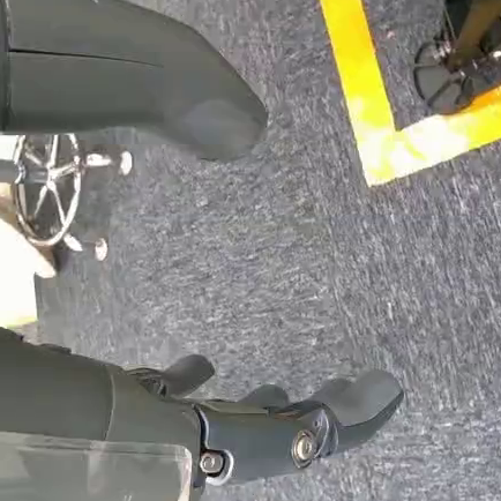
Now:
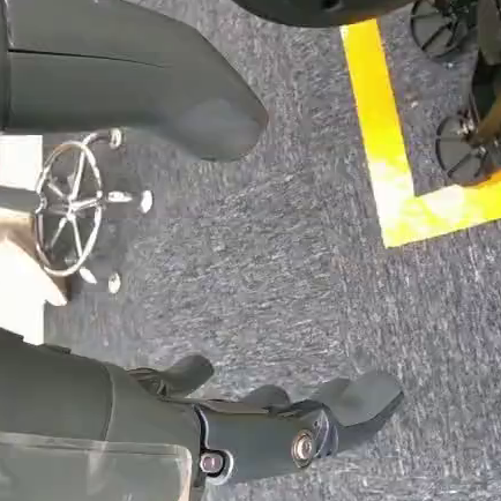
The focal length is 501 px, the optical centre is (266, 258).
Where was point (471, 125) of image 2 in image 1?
[448, 47]
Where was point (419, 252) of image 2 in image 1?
[403, 188]
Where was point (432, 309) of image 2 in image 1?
[419, 245]
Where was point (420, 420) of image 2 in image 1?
[413, 358]
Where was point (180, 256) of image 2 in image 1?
[164, 216]
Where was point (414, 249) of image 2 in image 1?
[398, 186]
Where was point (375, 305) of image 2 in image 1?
[362, 246]
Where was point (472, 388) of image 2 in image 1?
[463, 321]
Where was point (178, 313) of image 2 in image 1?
[166, 273]
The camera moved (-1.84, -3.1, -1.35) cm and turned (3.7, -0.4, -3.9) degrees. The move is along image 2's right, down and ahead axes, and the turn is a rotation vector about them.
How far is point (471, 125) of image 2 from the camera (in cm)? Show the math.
Match in image 1: (448, 47)
Lens distortion: small
With the camera's turn undone = (448, 47) rotated by (-3.7, 0.4, 3.9) degrees = (460, 96)
Disparity in y = 96 - 125 = -29 px
Pixels from centre = 96 - 258 = -162 px
Depth = (focal length · move down - pixels from centre · move ahead) / disparity = (501 · (-3.1) - (-162) · (-1.35)) / (-29) = (-1553.1 - 218.7) / (-29) = -1771.8 / (-29) = 61.1 cm
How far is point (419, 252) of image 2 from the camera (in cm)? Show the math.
Match in image 1: (403, 188)
Lens distortion: small
With the camera's turn undone = (403, 188) rotated by (-3.7, 0.4, 3.9) degrees = (409, 230)
Disparity in y = 230 - 252 = -22 px
Pixels from centre = 230 - 258 = -28 px
Depth = (focal length · move down - pixels from centre · move ahead) / disparity = (501 · (-3.1) - (-28) · (-1.35)) / (-22) = (-1553.1 - 37.8) / (-22) = -1590.9 / (-22) = 72.3 cm
